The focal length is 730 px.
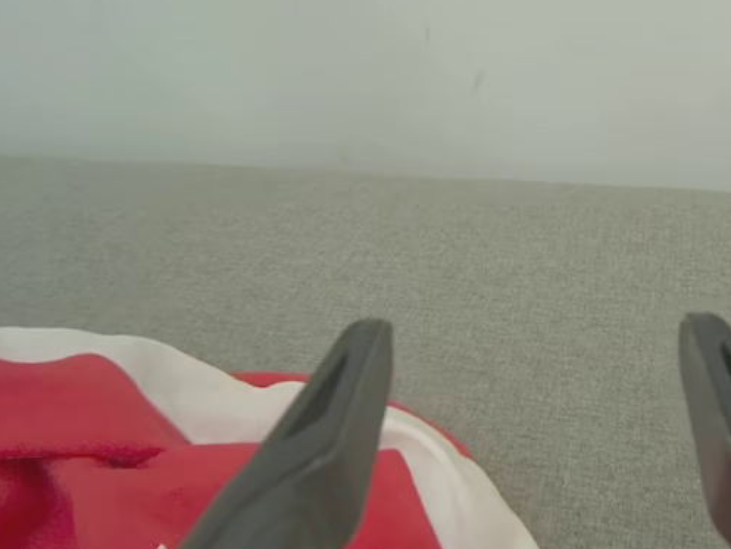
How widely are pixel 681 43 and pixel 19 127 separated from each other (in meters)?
0.563

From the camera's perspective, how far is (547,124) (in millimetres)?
524

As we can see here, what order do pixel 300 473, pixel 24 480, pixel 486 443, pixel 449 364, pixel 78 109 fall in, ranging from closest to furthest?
pixel 300 473
pixel 24 480
pixel 486 443
pixel 449 364
pixel 78 109

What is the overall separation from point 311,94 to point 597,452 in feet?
1.389

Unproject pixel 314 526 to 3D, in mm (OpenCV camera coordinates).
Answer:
(-6, 29, 85)

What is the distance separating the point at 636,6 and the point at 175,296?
335mm

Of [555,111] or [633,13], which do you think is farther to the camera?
[555,111]

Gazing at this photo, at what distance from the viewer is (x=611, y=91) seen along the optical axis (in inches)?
19.37

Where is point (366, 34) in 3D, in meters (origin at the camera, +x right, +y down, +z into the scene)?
(0.004, -0.173, 0.542)

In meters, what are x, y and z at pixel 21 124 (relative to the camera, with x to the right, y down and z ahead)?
(-0.286, -0.127, 0.713)

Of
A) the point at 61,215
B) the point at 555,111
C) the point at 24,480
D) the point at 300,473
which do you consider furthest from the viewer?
the point at 555,111

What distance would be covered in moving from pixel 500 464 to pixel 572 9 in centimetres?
35.1

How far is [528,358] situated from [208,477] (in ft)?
0.418

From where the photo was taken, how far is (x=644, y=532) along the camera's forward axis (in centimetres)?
20.4

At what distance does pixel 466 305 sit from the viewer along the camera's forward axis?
30.9cm

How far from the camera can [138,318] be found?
0.344m

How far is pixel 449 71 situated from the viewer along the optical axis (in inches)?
20.96

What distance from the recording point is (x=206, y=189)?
0.448 metres

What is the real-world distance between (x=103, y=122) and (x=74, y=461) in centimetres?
51.1

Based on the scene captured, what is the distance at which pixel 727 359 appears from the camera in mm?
90

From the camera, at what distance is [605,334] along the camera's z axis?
0.277 m

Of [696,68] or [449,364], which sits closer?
[449,364]

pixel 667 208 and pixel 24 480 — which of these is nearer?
pixel 24 480
